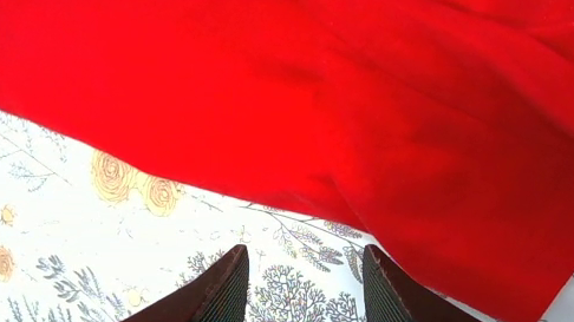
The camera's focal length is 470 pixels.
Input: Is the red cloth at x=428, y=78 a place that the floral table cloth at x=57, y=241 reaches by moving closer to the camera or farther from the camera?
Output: Closer.
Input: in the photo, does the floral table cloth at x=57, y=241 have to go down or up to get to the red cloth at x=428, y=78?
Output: Up.
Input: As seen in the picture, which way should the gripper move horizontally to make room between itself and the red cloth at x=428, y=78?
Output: Left.
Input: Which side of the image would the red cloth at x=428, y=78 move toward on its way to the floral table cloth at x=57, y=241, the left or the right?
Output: Left.
